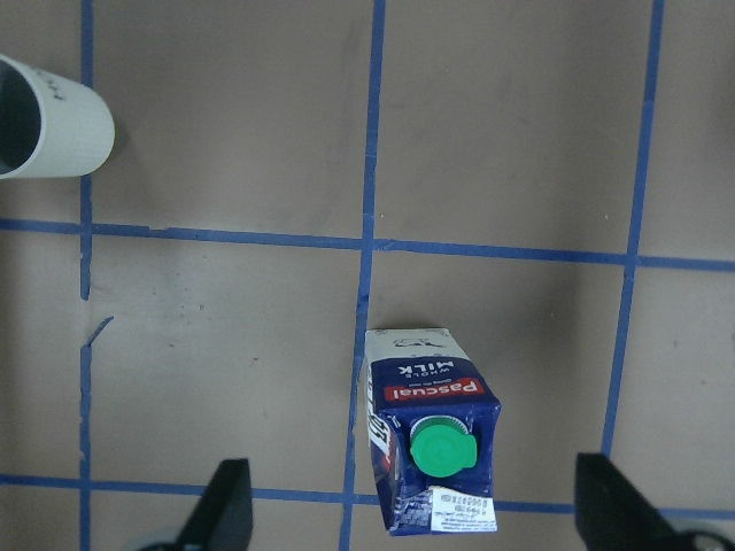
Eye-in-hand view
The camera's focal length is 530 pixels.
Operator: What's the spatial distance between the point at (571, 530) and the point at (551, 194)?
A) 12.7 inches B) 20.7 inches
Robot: A)
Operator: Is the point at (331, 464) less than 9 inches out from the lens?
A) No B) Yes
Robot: A)
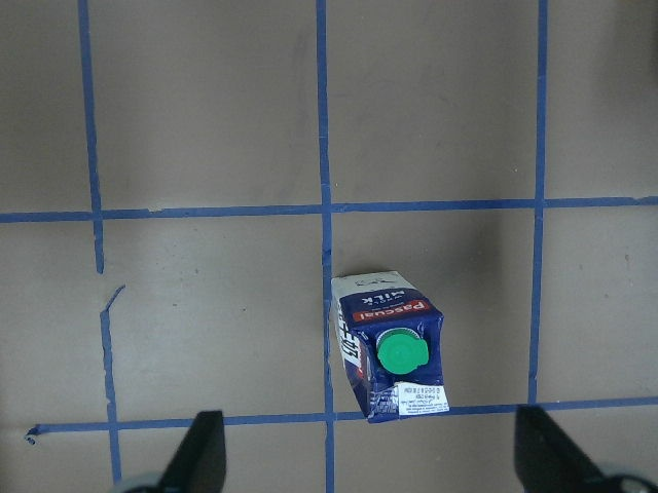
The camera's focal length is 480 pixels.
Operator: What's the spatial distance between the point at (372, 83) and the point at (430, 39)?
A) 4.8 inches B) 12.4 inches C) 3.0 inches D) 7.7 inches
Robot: C)
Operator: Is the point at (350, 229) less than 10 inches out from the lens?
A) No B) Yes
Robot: A)
